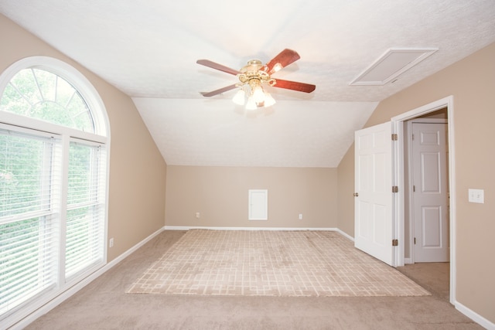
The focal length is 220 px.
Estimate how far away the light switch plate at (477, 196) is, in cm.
199.5
